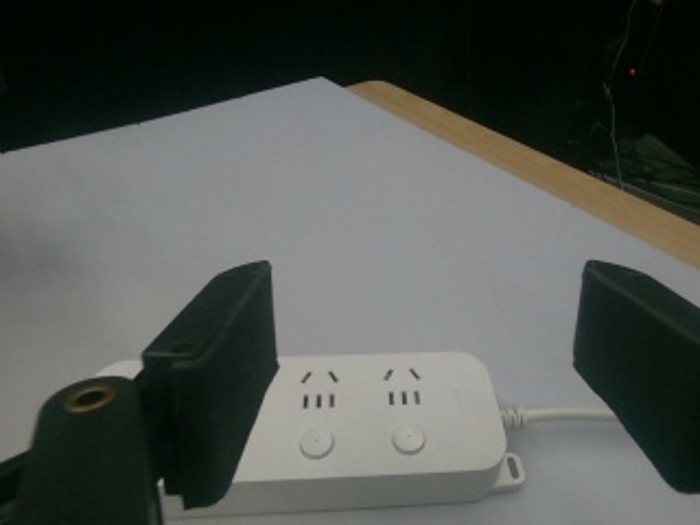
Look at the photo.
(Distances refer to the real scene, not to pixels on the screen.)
point x=624, y=340 ↔ point x=407, y=502 distance ... 17.2 cm
point x=337, y=90 ↔ point x=211, y=254 distance ... 35.9 cm
point x=534, y=263 ↔ point x=296, y=337 distance ... 19.2 cm
sensor-to-point x=407, y=502 distance ... 22.1 cm
